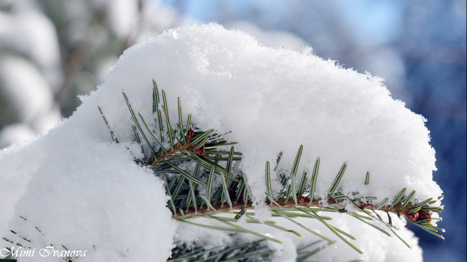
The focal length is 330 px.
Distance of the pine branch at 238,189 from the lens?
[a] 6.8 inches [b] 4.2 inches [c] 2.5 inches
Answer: [a]
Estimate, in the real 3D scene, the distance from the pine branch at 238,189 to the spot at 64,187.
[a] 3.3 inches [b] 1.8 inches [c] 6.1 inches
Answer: [a]
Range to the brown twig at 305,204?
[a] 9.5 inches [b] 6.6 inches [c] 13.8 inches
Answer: [b]
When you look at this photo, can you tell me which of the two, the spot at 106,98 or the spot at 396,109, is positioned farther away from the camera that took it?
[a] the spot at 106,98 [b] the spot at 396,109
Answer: [a]
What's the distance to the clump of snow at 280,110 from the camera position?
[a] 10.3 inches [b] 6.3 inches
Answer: [b]
